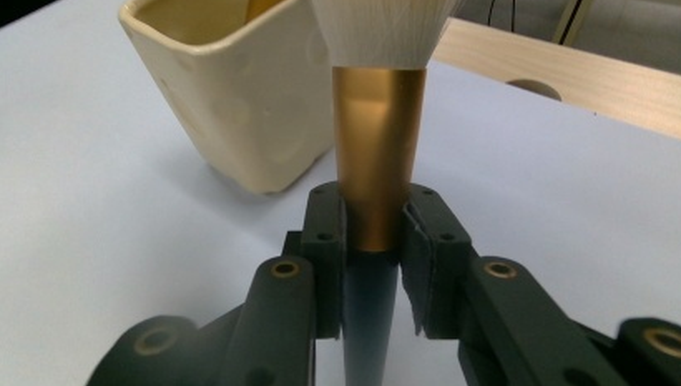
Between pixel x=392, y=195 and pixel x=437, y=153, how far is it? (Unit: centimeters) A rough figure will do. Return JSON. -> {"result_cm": 17}
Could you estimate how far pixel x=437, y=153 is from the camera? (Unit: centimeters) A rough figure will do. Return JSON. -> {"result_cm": 24}
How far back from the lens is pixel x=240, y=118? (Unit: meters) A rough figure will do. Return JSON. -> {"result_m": 0.17}
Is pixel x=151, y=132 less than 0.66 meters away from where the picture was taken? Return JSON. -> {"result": true}
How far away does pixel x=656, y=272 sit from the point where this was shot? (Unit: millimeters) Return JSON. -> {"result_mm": 181}
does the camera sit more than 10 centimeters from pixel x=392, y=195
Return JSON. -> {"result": false}
